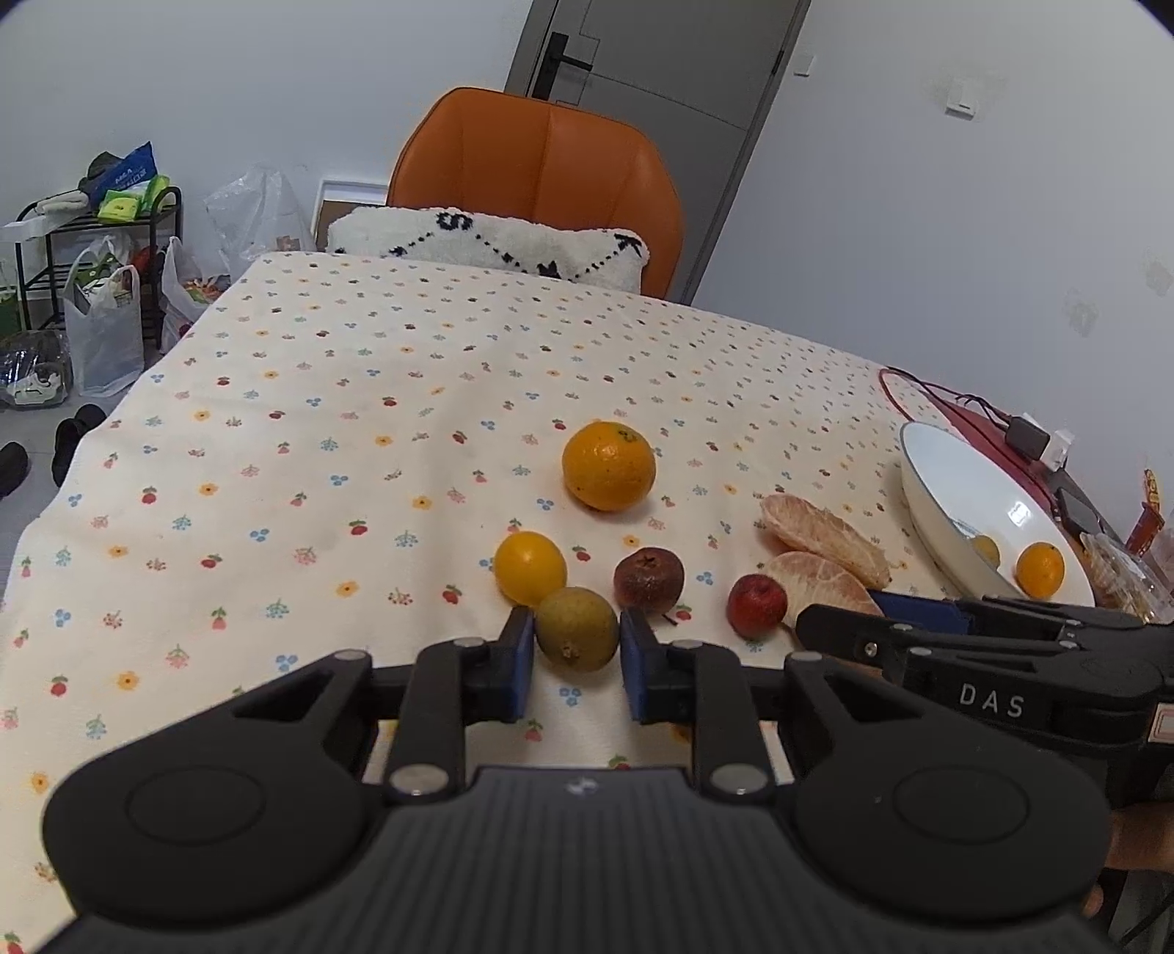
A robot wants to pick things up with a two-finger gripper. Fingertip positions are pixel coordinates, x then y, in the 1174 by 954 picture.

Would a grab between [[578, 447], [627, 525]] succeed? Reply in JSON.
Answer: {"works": true}

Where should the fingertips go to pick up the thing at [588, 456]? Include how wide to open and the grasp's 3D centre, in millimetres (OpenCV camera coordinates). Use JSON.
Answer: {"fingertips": [[544, 467], [658, 498]], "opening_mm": 53, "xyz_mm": [10, -3, 238]}

